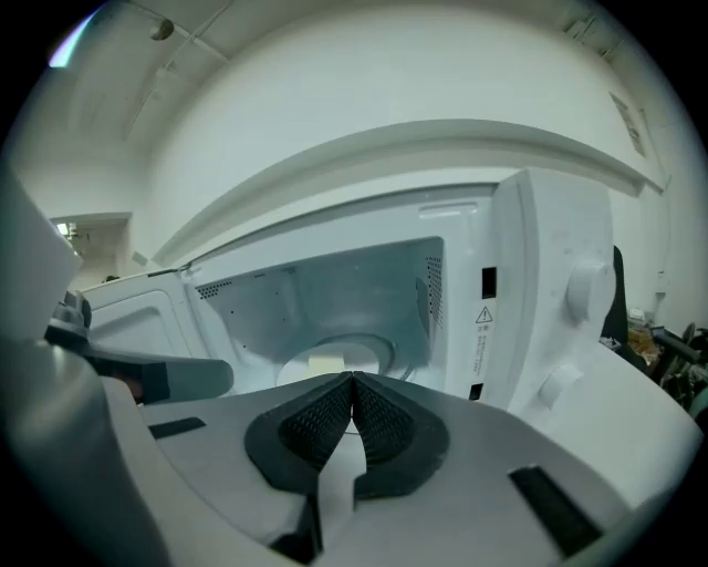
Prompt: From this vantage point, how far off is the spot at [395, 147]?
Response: Around 9.3 centimeters.

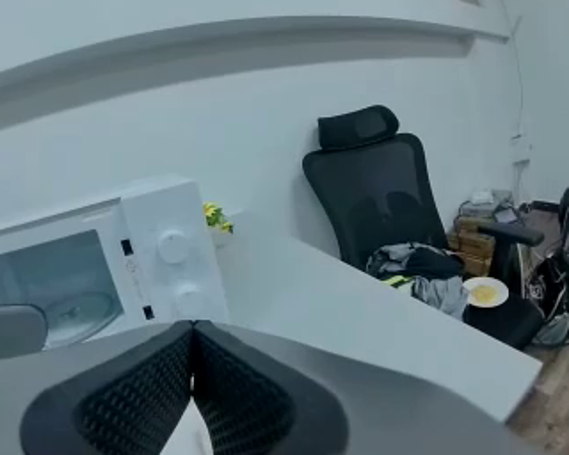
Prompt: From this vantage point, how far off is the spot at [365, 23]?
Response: Around 110.7 centimeters.

